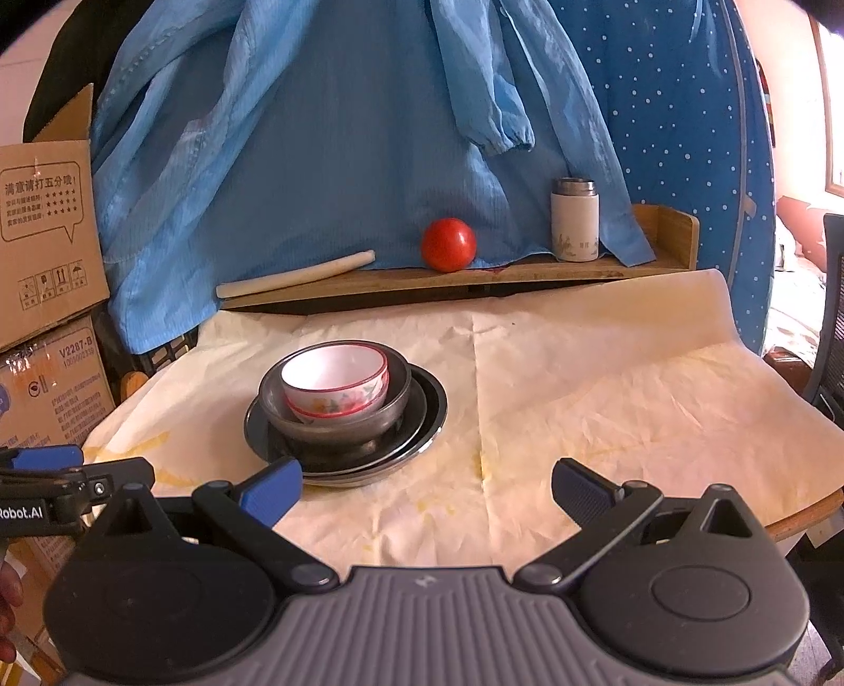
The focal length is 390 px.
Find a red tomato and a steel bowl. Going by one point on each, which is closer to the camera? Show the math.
Red tomato: pixel (449, 244), depth ≈ 50.1 cm
Steel bowl: pixel (343, 422), depth ≈ 27.0 cm
Comparison: 27.0 < 50.1
Answer: steel bowl
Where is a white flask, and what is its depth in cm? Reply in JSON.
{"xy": [575, 220], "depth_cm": 49.2}
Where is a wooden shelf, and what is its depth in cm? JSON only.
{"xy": [517, 272], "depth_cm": 48.7}
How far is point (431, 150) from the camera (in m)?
0.487
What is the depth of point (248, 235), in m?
0.508
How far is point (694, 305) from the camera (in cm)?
42.0
